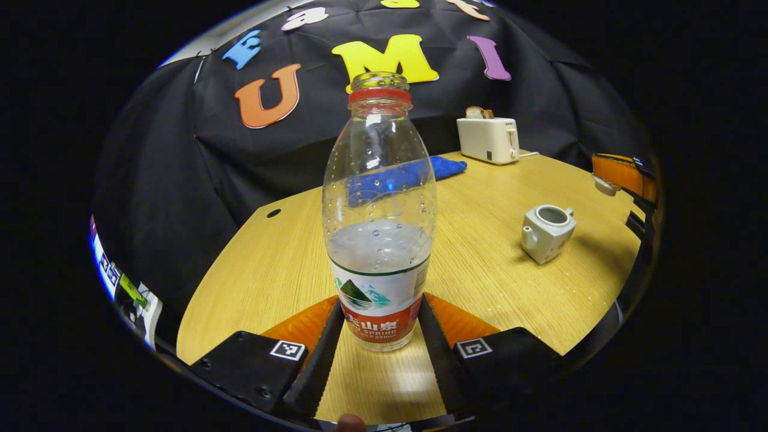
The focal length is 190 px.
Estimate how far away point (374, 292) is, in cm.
9.5
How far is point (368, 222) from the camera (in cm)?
8.7
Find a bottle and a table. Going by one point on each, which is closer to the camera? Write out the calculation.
Bottle: pixel (379, 216), depth ≈ 8.6 cm
Table: pixel (498, 281), depth ≈ 18.0 cm
Depths: 8.6 < 18.0
Closer to the camera: bottle
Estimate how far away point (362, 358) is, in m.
0.133
